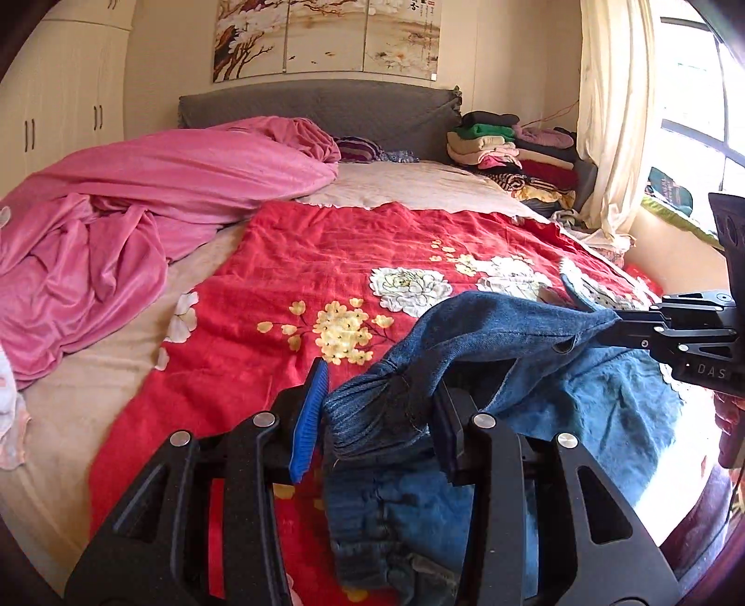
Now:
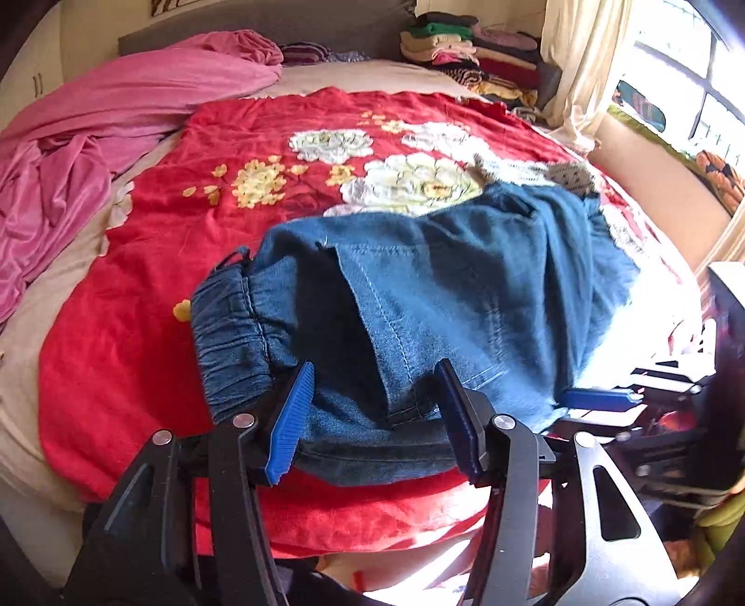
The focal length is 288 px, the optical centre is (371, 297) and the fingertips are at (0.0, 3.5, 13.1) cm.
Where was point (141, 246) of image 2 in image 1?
[212, 385]
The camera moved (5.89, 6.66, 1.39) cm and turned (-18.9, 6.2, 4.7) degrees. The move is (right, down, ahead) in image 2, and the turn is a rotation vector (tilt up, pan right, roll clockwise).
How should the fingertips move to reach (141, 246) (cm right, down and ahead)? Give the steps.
Match in image 1: (212, 385)
Lens distortion: too large to triangulate
Estimated depth ≈ 20.7 cm
Right of the camera ≈ -22.1 cm
Down from the camera ≈ -4.9 cm
From the fingertips = (right, down, depth) − fingertips = (-22.1, -4.9, 20.7) − (0.0, 3.5, 13.1) = (-22.1, -8.4, 7.6) cm
If I closed now, would that point be between the fingertips? no
